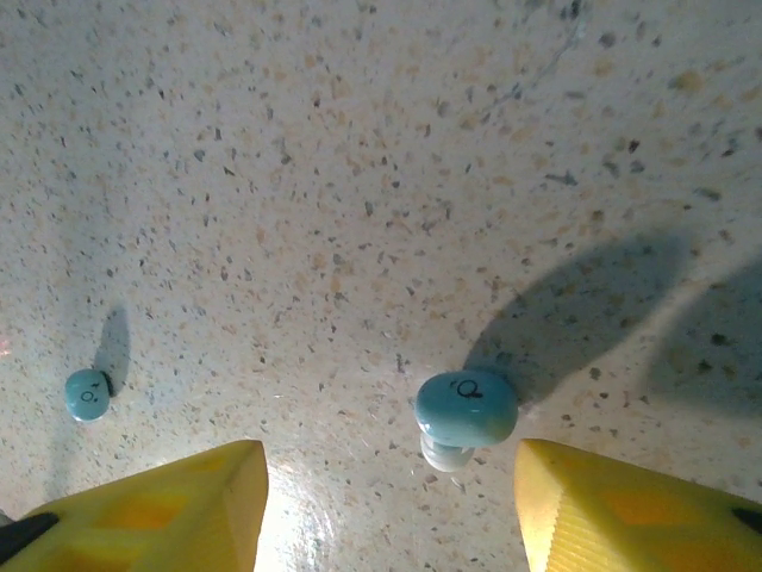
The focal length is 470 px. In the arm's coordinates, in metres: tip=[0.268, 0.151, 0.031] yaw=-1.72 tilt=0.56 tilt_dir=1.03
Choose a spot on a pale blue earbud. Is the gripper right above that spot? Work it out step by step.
Pale blue earbud: at (467, 410)
Going straight down, the gripper lands at: (415, 436)
Offset right in the image: about 0.013 m
Offset up in the image: about 0.011 m
Image right, in the arm's axes = (cos(yaw), sin(yaw)) = (cos(-1.72), sin(-1.72)) = (-0.149, -0.989)
Image up, in the arm's axes = (-sin(yaw), cos(yaw)) = (0.989, -0.149)
Move = offset right * image right + offset up * image up = 0.013 * (-0.149, -0.989) + 0.011 * (0.989, -0.149) = (0.009, -0.014) m
Goal = tip + move = (0.268, 0.151) + (0.009, -0.014) = (0.277, 0.137) m
Length of the move = sqrt(0.009^2 + (-0.014)^2) = 0.017 m
Lined up (within 0.02 m)? 0.017 < 0.02, so yes
